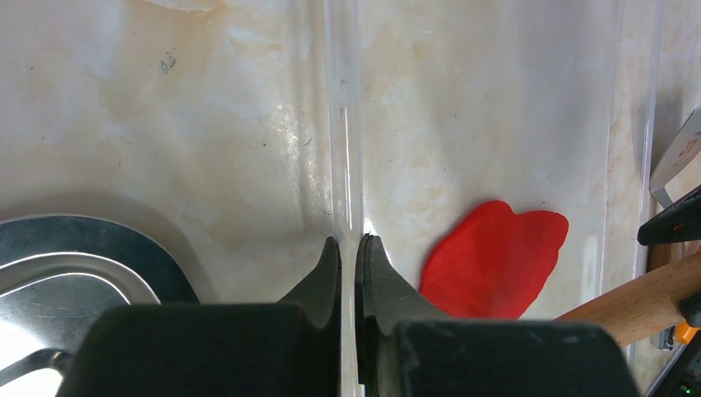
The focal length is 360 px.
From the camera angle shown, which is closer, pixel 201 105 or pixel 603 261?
pixel 201 105

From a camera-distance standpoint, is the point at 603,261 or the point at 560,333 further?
the point at 603,261

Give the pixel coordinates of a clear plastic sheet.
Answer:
(342, 123)

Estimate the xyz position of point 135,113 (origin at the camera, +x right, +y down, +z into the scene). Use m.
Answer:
(-0.072, -0.028, 0.116)

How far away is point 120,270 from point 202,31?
3.33 inches

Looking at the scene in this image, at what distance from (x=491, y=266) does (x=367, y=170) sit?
102mm

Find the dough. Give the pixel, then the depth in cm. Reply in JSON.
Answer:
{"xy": [496, 260], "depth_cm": 21.1}

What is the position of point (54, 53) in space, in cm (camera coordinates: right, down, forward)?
(-8.9, -4.3, 10.4)

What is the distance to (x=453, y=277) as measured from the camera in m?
0.196

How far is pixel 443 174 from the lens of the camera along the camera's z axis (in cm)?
18.6

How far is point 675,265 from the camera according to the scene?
15.7 cm

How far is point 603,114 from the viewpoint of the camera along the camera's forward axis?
254 mm

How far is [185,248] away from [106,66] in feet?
0.211

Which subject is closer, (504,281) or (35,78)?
(35,78)

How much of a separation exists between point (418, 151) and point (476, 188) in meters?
0.047

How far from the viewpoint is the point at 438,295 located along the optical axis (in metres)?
0.192

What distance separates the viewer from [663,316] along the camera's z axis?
5.99 inches

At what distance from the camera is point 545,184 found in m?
0.231

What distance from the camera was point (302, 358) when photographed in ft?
0.147
